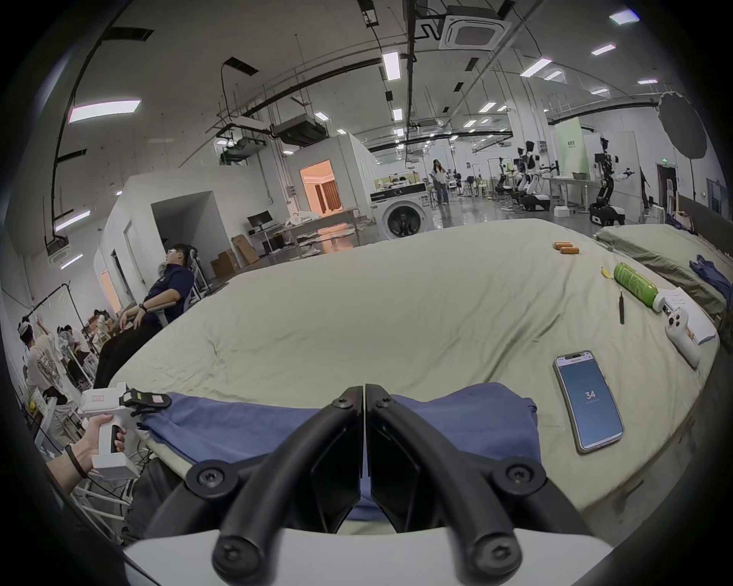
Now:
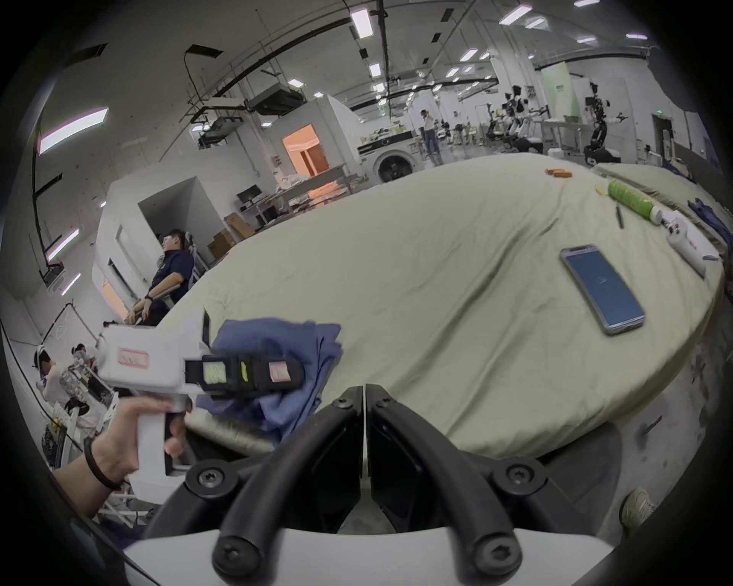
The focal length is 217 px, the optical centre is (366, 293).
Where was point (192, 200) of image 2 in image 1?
[204, 214]
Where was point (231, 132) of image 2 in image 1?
[253, 153]
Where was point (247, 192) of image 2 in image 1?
[258, 216]
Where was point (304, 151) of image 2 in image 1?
[318, 185]
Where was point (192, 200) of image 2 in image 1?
[203, 214]
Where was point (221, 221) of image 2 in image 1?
[228, 241]
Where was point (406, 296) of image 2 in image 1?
[396, 394]
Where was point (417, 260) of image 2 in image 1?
[413, 351]
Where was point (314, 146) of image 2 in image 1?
[329, 181]
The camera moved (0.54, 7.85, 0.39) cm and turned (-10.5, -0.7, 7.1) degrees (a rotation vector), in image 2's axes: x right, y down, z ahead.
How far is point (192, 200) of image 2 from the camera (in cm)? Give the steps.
In image 1: (203, 214)
Lens distortion: too large to triangulate
Estimated depth ~ 431.2 cm
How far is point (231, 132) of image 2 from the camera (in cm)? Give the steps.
In image 1: (253, 153)
Lens distortion: too large to triangulate
Estimated depth ~ 465.1 cm
